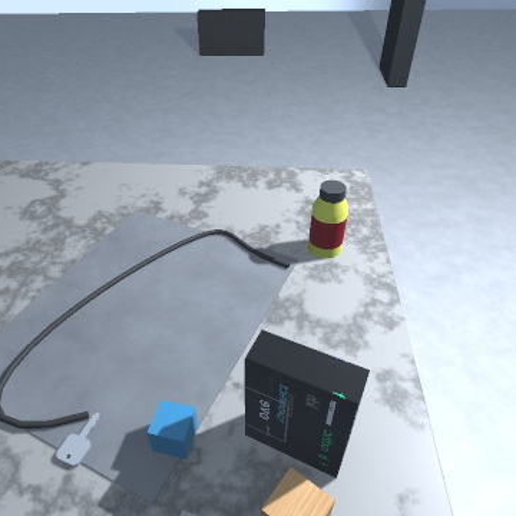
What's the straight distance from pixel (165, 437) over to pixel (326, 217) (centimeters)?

30.6

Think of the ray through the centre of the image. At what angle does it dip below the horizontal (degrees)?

41

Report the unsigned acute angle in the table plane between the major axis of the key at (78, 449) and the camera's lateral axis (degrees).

70

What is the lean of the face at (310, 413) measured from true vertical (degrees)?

0

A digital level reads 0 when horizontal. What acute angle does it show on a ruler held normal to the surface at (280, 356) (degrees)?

90

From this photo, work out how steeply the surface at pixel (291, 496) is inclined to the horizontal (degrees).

0

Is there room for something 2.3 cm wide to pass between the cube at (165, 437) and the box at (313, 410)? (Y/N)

Y

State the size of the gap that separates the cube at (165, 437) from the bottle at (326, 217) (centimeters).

26.9

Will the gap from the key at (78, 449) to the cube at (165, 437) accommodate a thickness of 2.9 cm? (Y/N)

Y

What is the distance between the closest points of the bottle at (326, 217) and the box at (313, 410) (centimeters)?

22.6

